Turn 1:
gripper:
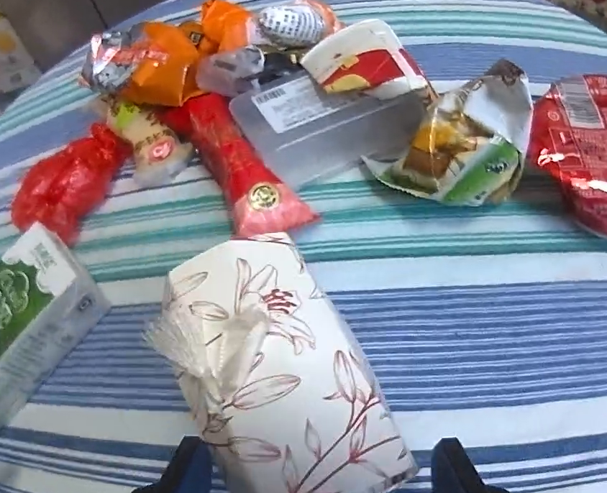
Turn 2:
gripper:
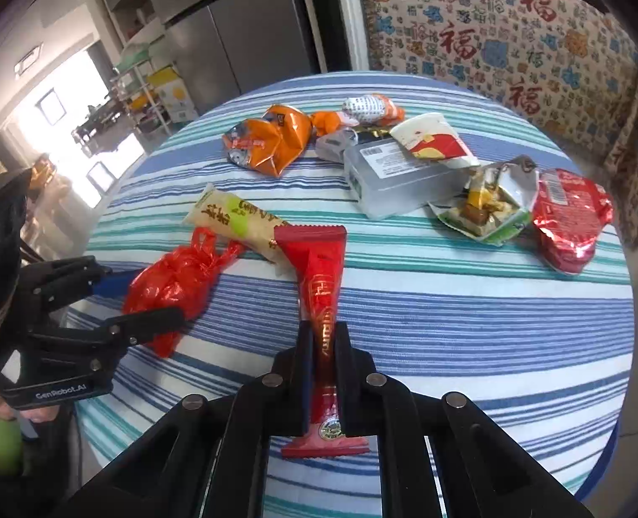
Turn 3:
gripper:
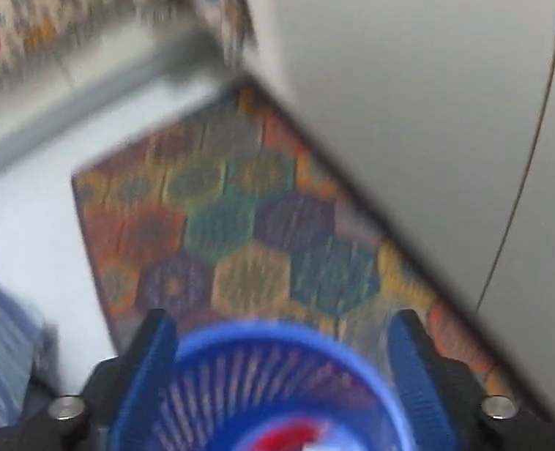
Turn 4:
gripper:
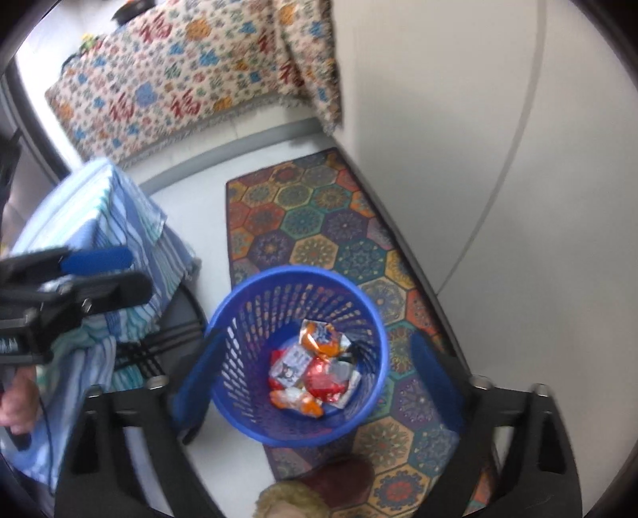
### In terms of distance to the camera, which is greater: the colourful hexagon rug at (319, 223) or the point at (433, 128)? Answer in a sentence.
The colourful hexagon rug at (319, 223) is more distant.

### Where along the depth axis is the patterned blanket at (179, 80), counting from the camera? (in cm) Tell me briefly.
Close to 59.0 centimetres.

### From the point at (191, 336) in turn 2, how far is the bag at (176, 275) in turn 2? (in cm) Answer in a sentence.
That's roughly 4.7 centimetres.

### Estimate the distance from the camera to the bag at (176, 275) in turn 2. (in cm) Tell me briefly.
Estimated at 15.0 centimetres.

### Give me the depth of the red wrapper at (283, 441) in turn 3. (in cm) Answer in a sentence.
The camera is 51.9 centimetres from the red wrapper at (283, 441) in turn 3.

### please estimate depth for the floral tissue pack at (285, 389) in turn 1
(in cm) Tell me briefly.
Approximately 9.6 centimetres.

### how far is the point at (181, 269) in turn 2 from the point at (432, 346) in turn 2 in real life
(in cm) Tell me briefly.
About 16.3 centimetres.

